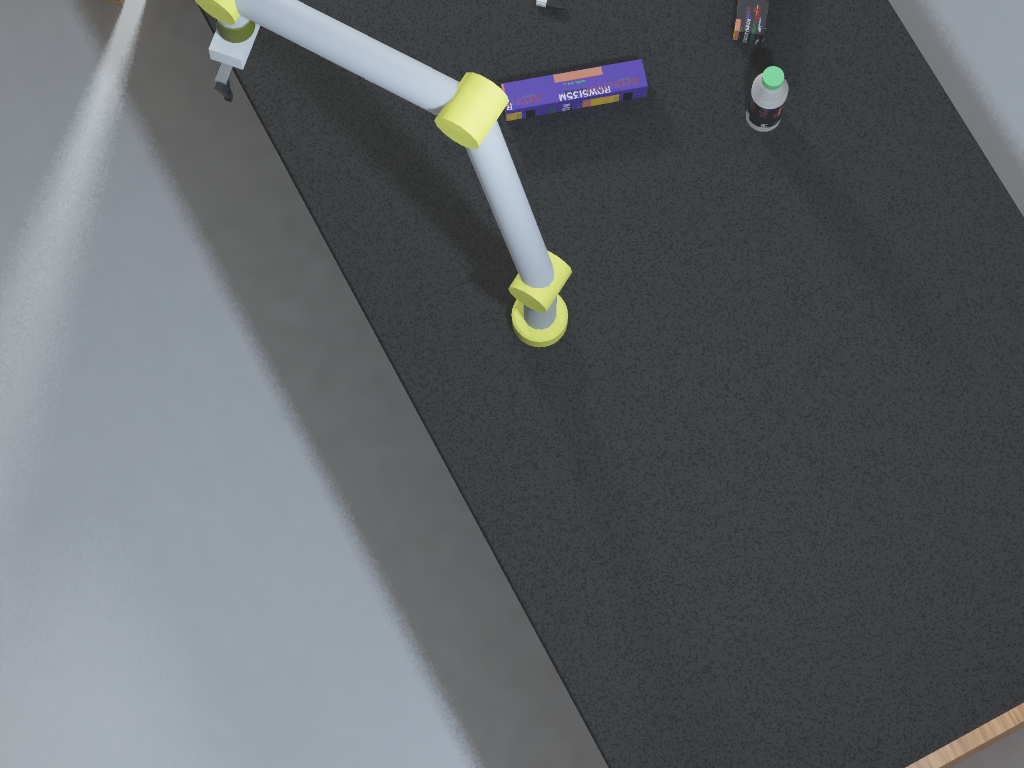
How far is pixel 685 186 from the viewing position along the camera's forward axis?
3.353 metres

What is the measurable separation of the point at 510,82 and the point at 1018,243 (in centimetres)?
76.1

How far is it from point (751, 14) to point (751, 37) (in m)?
0.033

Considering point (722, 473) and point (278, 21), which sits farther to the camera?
point (722, 473)

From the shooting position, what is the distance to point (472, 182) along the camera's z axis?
3358mm

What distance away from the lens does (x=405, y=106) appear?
3.389 metres

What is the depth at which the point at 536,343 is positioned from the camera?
10.731 feet

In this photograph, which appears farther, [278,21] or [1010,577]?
[1010,577]

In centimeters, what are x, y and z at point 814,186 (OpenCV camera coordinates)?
(43.4, -28.4, 335.2)

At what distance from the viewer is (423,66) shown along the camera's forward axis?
8.792 feet

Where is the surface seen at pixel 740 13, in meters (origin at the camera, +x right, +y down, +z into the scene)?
(0.331, -0.537, 3.381)

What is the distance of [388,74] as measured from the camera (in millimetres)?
2681

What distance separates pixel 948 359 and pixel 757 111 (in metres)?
0.442

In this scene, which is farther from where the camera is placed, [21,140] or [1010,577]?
[21,140]

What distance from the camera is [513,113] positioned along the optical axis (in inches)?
132.19

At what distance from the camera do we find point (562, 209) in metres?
3.346

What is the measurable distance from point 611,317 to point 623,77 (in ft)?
1.152
